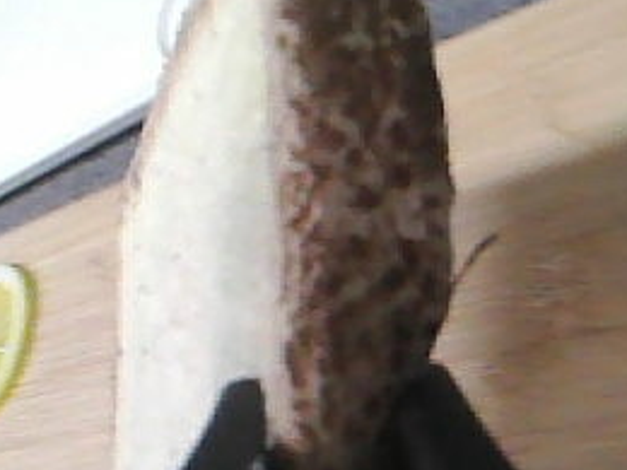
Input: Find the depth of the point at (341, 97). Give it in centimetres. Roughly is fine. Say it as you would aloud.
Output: ten centimetres
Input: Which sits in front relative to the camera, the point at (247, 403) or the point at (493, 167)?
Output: the point at (247, 403)
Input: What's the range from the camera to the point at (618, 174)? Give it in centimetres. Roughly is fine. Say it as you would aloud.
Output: twenty-five centimetres
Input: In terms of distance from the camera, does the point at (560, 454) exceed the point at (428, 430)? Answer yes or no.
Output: yes
